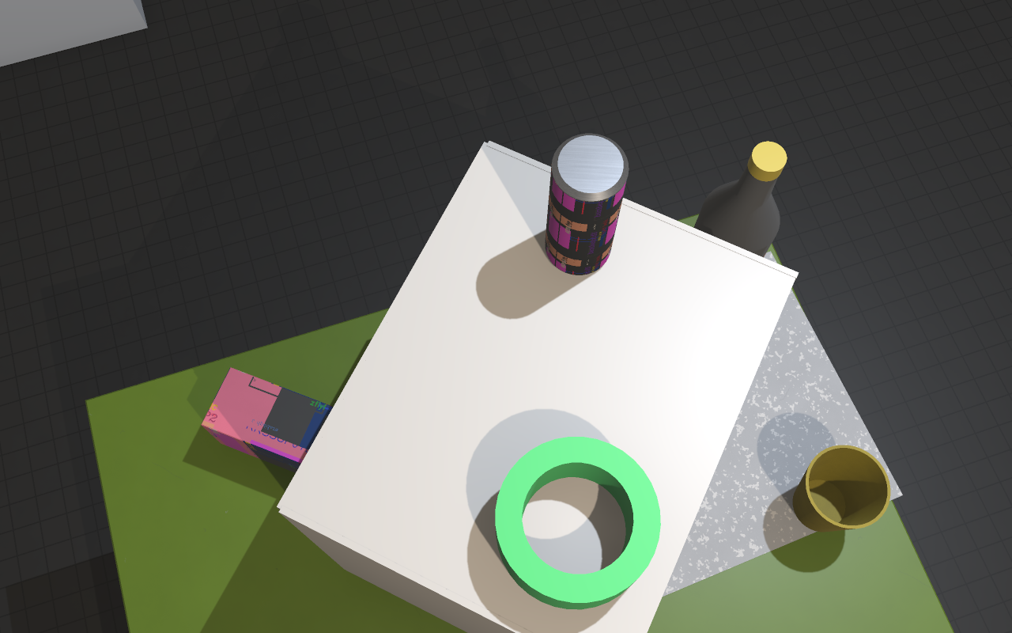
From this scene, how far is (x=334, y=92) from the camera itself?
1.966 meters

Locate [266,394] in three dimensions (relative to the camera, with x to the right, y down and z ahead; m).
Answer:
(-0.243, 0.079, 1.033)

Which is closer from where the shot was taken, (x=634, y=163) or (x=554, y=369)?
(x=554, y=369)

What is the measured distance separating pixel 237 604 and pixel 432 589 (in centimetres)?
39.4

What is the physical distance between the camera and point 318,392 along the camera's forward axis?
111.5 centimetres

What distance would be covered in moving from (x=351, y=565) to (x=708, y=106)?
1.322 metres

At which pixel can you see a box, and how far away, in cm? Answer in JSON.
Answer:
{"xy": [265, 419], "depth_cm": 102.4}

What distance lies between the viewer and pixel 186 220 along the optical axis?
1.868 meters

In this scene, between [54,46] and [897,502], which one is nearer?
[897,502]

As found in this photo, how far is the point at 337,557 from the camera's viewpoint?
0.913 m

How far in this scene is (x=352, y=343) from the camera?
3.726ft

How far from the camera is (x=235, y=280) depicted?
5.987 ft

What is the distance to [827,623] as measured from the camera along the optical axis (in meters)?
1.028

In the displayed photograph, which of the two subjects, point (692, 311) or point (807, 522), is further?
point (807, 522)

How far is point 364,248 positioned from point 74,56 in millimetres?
719

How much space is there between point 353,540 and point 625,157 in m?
0.334

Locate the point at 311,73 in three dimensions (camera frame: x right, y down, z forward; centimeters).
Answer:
(-37.9, -47.3, 198.3)

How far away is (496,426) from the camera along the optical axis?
767 mm
